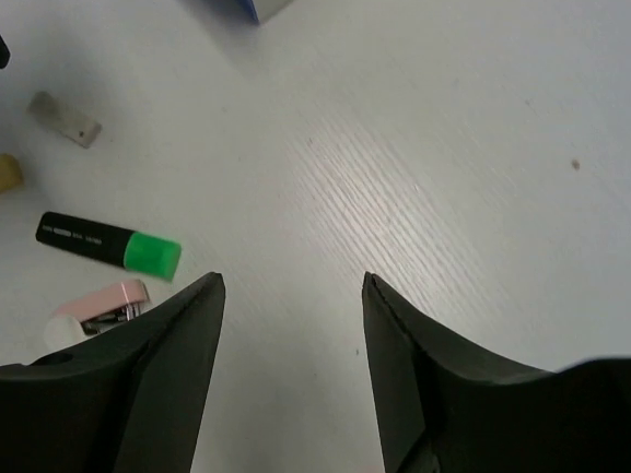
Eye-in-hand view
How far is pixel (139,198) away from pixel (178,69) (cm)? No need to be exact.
roughly 11 cm
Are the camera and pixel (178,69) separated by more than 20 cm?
yes
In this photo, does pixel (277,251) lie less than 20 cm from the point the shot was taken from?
no
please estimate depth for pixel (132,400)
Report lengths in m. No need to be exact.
roughly 0.07 m
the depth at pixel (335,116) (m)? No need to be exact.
roughly 0.31 m
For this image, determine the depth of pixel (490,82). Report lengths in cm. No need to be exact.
roughly 31 cm
